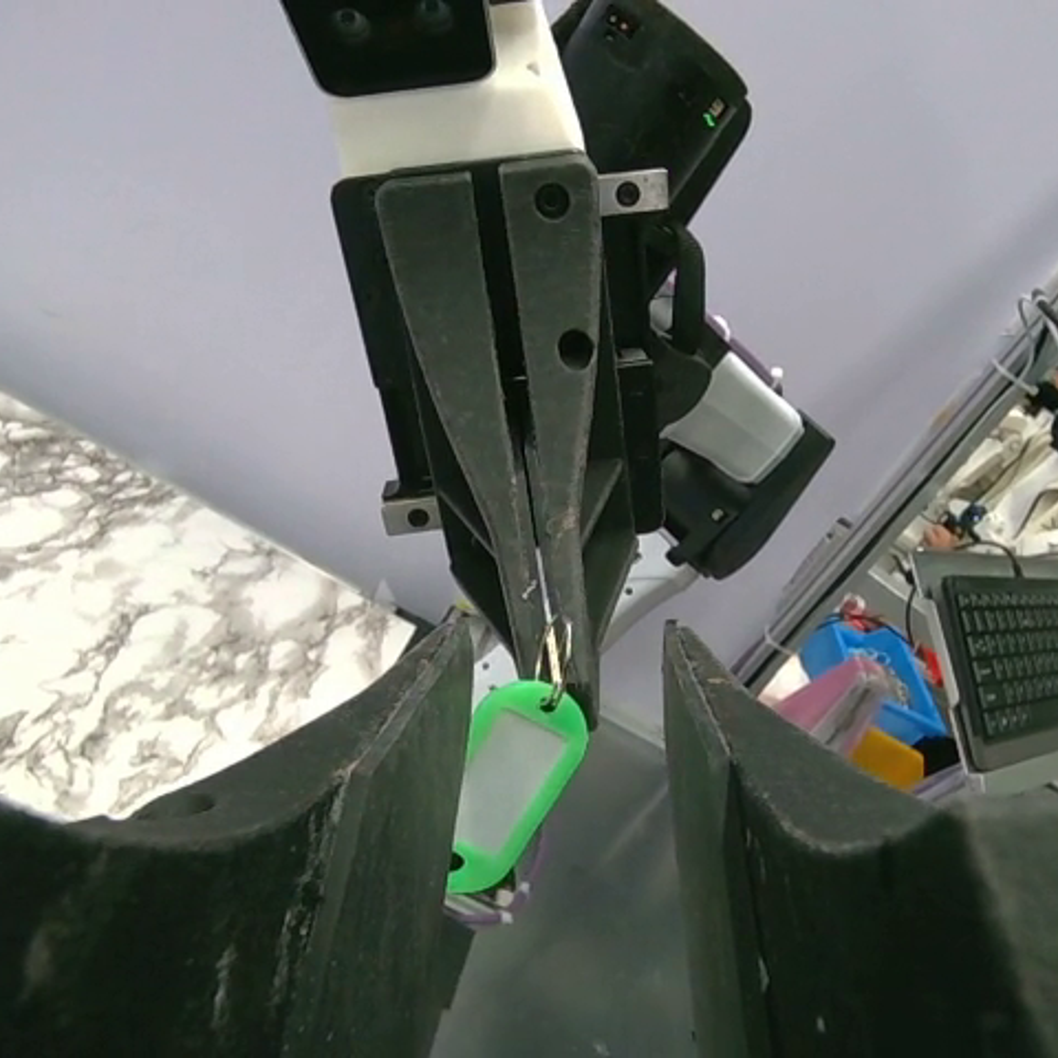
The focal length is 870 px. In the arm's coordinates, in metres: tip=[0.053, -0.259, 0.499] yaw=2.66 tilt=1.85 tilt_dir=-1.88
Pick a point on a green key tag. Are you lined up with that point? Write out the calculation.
Green key tag: pixel (525, 750)
Going straight down, the gripper lands at: (526, 705)
Error right in the picture ≈ 0.004 m
Error up in the picture ≈ -0.004 m
Picture right, in the arm's axes = (cos(yaw), sin(yaw)) = (cos(2.66), sin(2.66)) = (-0.886, 0.463)
Picture up, in the arm's axes = (-sin(yaw), cos(yaw)) = (-0.463, -0.886)
Move = error right × picture right + error up × picture up = 0.004 × (-0.886, 0.463) + (-0.004) × (-0.463, -0.886) = (-0.002, 0.005) m
New position = tip + move = (0.053, -0.259) + (-0.002, 0.005) = (0.051, -0.254) m
Distance to move = √((-0.002)² + 0.005²) = 0.005 m
Lined up (within 0.02 m)? 0.005 < 0.02, so yes
